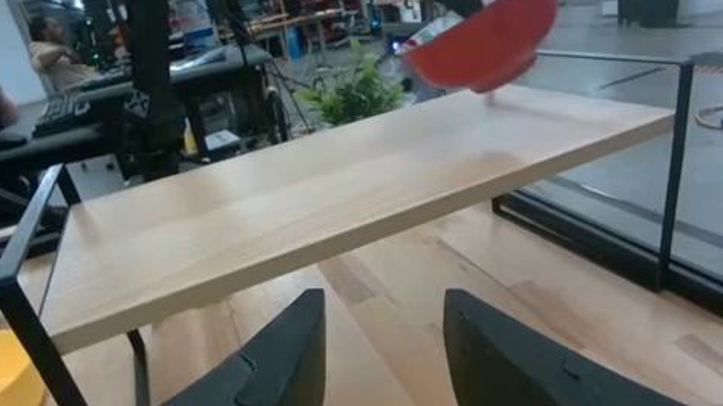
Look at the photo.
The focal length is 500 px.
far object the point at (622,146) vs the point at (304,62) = The point at (304,62).
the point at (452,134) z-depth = 375 millimetres.
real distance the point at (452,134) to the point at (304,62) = 3773 millimetres.
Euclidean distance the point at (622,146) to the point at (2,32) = 3387 millimetres.
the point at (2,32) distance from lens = 2725 millimetres.
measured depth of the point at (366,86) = 730 millimetres.
